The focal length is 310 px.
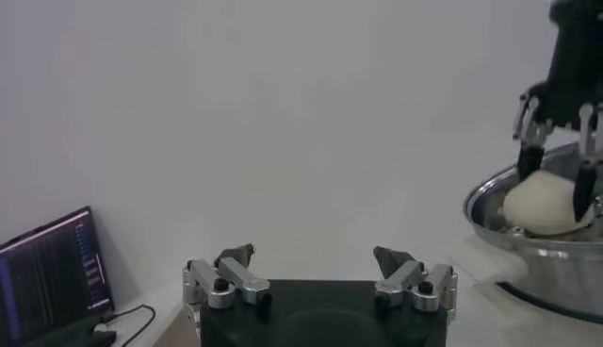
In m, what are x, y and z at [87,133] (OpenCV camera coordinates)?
(-0.503, -0.096, 0.716)

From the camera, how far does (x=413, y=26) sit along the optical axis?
2.034 feet

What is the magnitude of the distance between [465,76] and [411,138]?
162 millimetres

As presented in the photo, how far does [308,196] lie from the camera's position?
0.692m

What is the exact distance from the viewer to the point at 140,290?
75.4cm

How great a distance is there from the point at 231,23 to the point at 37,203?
25.28 inches

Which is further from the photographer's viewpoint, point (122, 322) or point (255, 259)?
point (255, 259)

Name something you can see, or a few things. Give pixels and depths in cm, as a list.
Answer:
- pot (556,249): 26.4 cm

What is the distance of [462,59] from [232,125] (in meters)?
0.498

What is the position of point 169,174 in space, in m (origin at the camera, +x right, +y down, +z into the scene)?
(-0.308, 0.000, 0.712)

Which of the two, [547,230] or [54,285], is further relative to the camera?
[54,285]

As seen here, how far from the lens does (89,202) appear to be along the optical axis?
0.739 metres

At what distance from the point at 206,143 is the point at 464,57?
57.3 centimetres

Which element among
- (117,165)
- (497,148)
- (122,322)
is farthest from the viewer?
(117,165)

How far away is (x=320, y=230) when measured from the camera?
70.0 centimetres

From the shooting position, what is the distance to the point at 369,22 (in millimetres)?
627

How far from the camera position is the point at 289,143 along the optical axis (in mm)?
680

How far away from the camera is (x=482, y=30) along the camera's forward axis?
23.95 inches
